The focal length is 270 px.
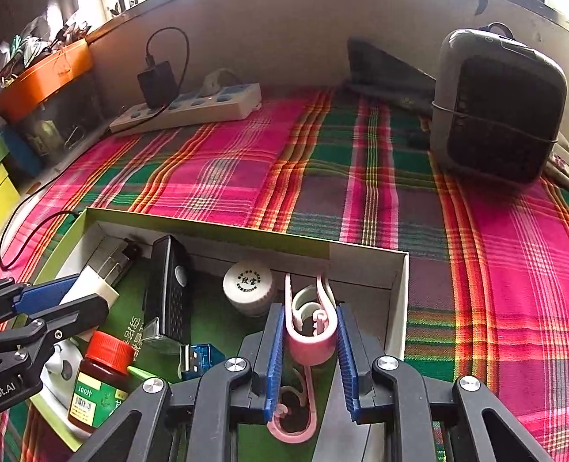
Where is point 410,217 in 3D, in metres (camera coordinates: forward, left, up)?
(0.179, -0.090, 0.010)

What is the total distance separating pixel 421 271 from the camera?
14.9 centimetres

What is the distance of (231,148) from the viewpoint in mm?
272

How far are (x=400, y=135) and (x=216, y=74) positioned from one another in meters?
0.270

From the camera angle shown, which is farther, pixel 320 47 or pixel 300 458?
pixel 320 47

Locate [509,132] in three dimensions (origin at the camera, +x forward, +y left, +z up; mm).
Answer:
(147, -171, 80)

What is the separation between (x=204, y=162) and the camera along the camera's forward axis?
0.251 m

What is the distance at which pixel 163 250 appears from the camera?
0.484 feet

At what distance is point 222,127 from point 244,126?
0.095 ft

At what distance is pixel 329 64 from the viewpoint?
335 mm

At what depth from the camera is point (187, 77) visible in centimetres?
39.9

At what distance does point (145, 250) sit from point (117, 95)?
0.478 meters

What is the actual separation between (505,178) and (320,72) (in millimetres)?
290

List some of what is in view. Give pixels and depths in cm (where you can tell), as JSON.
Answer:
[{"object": "red-capped bottle", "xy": [97, 383]}, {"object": "grey heater", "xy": [497, 107], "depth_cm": 14.0}, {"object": "white round cap", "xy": [248, 285], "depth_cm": 13.4}, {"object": "pink plastic clip", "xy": [312, 345], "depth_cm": 10.0}]

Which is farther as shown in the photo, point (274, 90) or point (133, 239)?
point (274, 90)

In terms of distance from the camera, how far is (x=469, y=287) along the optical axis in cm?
13.4

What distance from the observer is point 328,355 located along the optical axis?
0.104 m

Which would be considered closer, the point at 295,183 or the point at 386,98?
the point at 295,183
